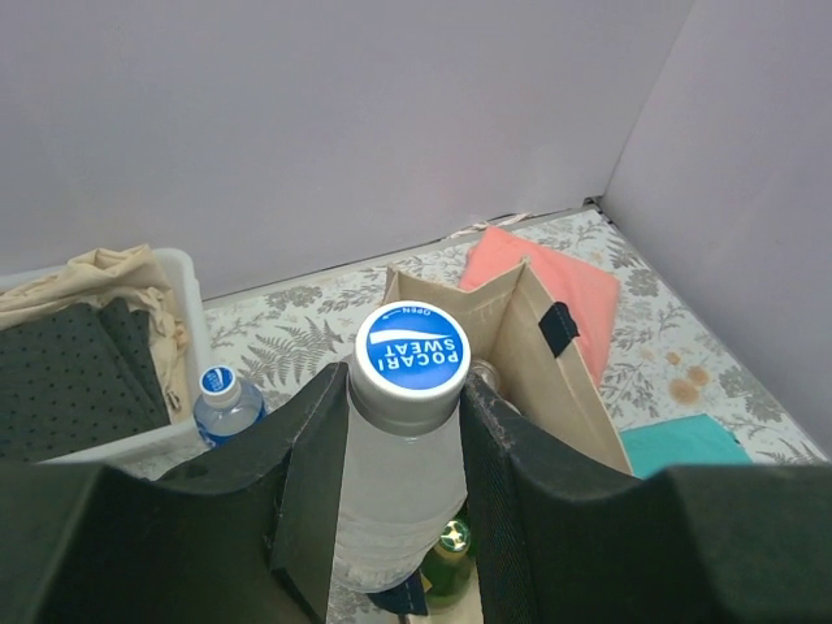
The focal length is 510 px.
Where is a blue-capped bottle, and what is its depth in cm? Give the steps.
Pixel: (229, 406)
Edges: (195, 420), (250, 383)
Size in the image = sqrt((250 - 195)**2 + (420 - 383)**2) = 66 px
Real size ~ 5.5 cm
Depth = focal length * real size / size in the image = 510 * 5.5 / 66 = 42.5 cm
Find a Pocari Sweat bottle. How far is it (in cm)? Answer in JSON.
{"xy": [403, 488], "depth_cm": 17.3}
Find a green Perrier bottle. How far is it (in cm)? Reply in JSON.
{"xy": [449, 562], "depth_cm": 38.1}
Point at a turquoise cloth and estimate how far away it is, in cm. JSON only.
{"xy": [694, 438], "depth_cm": 60.3}
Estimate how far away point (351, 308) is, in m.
0.741
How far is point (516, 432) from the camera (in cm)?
9.5
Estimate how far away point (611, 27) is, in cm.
67.9
